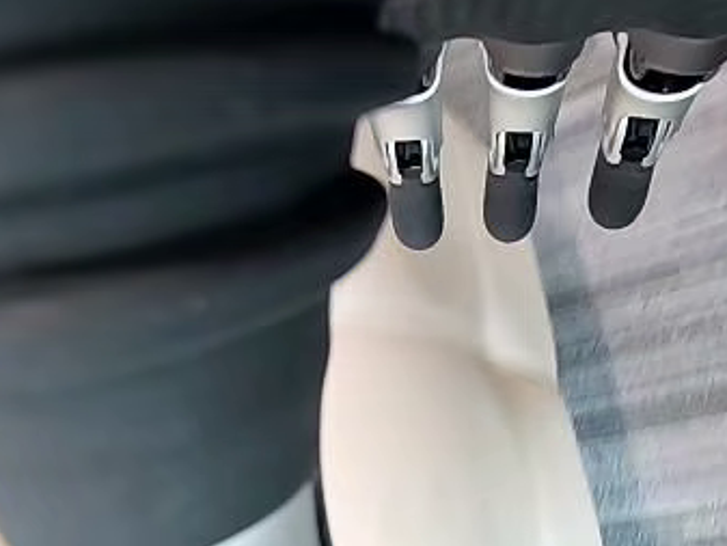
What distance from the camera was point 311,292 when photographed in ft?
0.207

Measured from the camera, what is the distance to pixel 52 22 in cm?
4.6

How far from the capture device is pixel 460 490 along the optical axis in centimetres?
34.9

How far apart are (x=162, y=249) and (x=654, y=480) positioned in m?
0.571

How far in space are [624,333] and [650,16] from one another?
534 millimetres

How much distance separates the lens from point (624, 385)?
1.839 ft

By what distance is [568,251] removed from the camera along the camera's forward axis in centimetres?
62.0

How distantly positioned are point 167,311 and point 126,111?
0.052ft

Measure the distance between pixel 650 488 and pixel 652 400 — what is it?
7.5 cm

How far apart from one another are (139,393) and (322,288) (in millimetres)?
18

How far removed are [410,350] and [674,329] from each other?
304 millimetres

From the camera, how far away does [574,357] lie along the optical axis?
0.592 m

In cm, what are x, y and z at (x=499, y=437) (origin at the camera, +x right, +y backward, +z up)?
(8.5, -39.7, -10.2)

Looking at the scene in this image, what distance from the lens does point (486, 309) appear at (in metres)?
0.438

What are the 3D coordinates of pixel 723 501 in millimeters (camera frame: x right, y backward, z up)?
(293, -495, -187)

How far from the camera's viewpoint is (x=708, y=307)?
0.533m

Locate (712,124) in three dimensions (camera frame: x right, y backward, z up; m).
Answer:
(0.320, -0.563, 0.137)

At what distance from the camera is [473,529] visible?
0.345 metres
